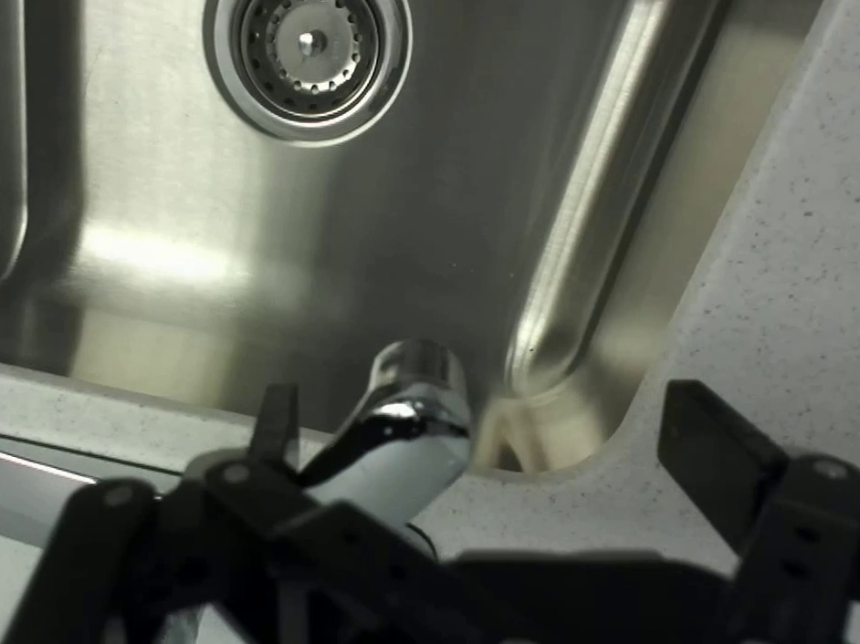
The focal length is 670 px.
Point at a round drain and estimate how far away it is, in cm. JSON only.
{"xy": [311, 45], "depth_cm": 41.1}
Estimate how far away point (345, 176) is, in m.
0.425
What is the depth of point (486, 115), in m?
0.401
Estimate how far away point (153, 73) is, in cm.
40.8
